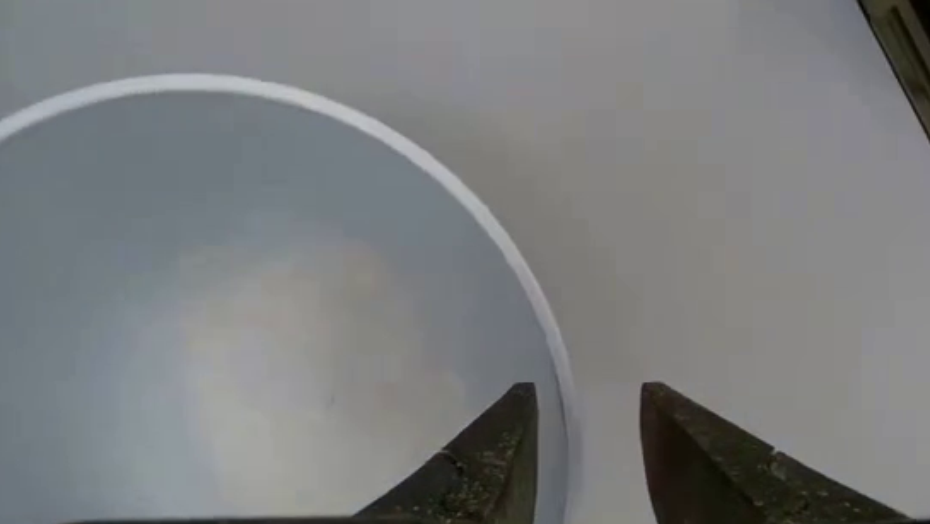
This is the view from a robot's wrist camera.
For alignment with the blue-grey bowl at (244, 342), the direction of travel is left.
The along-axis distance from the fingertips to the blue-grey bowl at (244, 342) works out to 6.3 cm.
